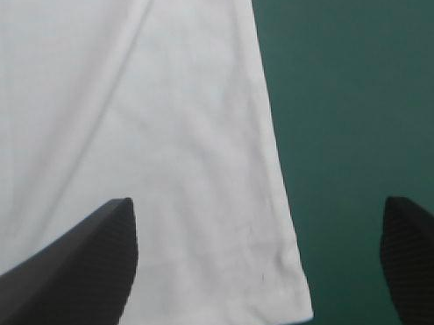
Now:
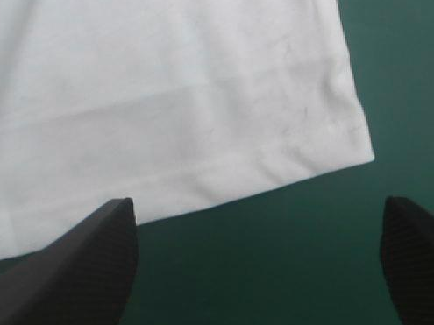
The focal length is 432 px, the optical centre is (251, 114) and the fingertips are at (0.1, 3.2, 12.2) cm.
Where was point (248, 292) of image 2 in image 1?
out of view
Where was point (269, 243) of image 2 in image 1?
out of view
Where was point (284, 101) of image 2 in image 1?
[247, 270]
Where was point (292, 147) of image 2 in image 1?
[251, 305]
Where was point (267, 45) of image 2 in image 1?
[235, 229]
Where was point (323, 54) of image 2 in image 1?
[276, 237]
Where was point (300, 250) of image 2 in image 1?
out of view
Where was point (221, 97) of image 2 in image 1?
[197, 267]
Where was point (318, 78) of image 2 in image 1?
[272, 254]
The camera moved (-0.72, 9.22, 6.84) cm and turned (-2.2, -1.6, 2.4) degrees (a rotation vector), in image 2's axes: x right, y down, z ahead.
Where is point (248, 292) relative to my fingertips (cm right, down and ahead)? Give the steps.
Same point in image 1: out of view, so can't triangulate
Depth ≈ 21.4 cm
Right of the camera = (x - centre x) · depth / focal length = (248 - 251) · 21.4 / 432 = -0.1 cm
Down from the camera = (y - centre y) · depth / focal length = (292 - 114) · 21.4 / 432 = 8.8 cm
Offset = (right, down, depth) - fingertips = (-0.1, 8.8, 21.4) - (0.1, 3.2, 12.2) = (-0.2, 5.6, 9.2) cm
Would closing now pinch that exact spot? no
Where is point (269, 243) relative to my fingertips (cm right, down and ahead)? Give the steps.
Same point in image 1: out of view, so can't triangulate
Depth ≈ 21.2 cm
Right of the camera = (x - centre x) · depth / focal length = (269 - 251) · 21.2 / 432 = 0.9 cm
Down from the camera = (y - centre y) · depth / focal length = (243 - 114) · 21.2 / 432 = 6.3 cm
Offset = (right, down, depth) - fingertips = (0.9, 6.3, 21.2) - (0.1, 3.2, 12.2) = (0.8, 3.1, 9.0) cm
Would closing now pinch that exact spot? no
